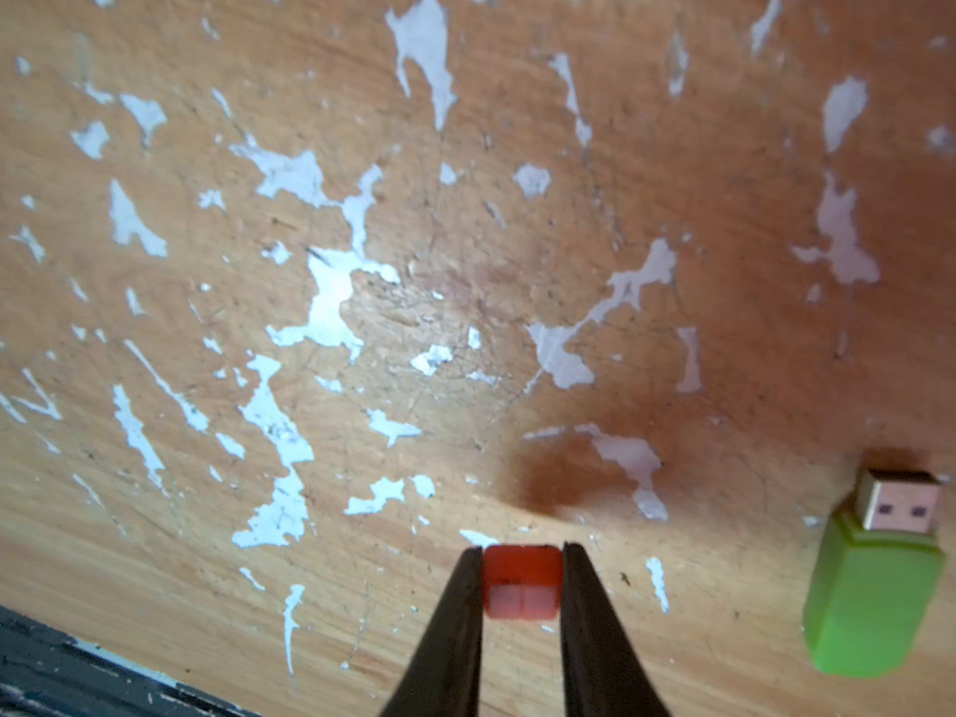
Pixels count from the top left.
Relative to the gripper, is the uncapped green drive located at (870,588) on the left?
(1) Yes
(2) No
2
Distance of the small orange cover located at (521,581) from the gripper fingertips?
0.6 cm
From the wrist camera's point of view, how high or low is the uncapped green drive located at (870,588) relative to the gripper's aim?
0.2 cm down
